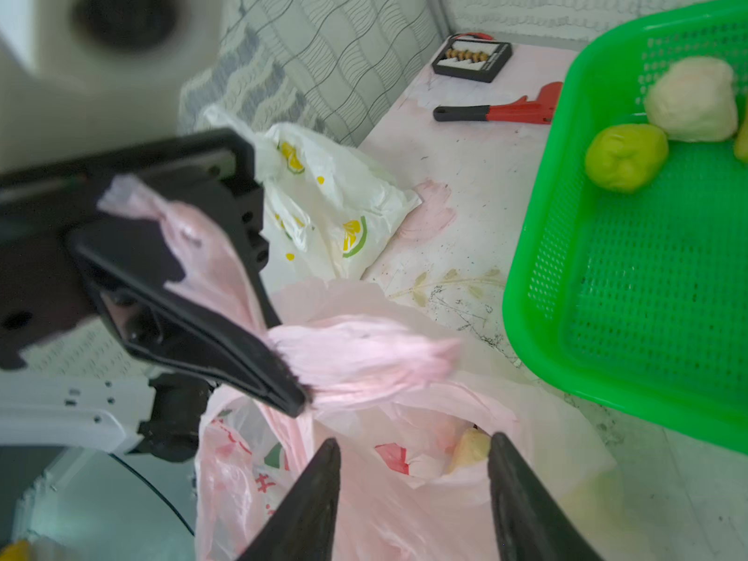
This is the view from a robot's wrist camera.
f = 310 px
I need to move sideways to line up with the green basket at (684,306), and the move is 25.2 cm to the right.
For the fingertips to be even with the green basket at (684,306), the arm must advance 18.8 cm.
